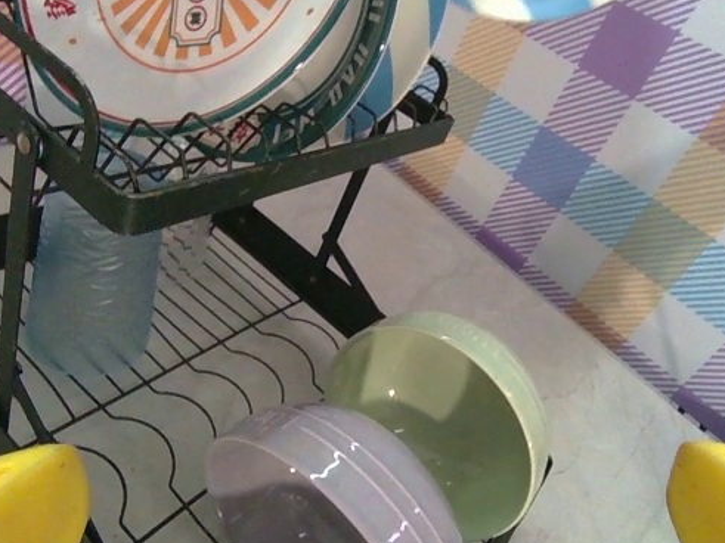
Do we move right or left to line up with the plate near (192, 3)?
left

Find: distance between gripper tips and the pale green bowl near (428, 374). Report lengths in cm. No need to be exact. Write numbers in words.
thirty-three centimetres

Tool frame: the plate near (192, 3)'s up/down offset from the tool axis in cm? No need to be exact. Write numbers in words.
six centimetres up

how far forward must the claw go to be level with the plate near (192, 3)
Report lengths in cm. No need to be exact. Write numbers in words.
twenty-three centimetres

